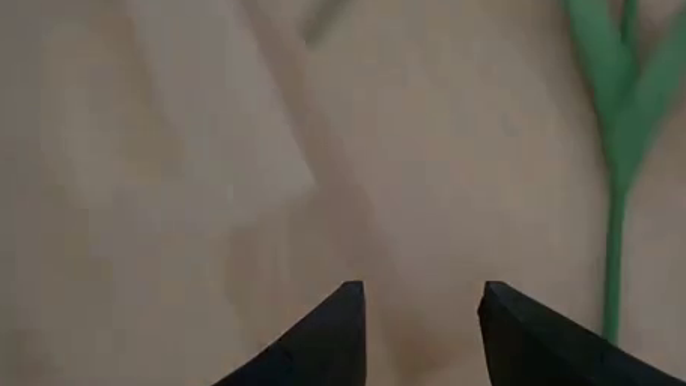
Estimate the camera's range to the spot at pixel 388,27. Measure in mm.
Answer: 204mm
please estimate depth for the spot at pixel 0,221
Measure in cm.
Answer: 21.6cm
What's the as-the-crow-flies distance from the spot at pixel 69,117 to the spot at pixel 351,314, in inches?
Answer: 7.5in
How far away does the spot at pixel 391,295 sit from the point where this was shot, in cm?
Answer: 17.4cm
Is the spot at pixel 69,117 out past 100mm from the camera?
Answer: yes
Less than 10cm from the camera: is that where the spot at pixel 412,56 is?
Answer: no
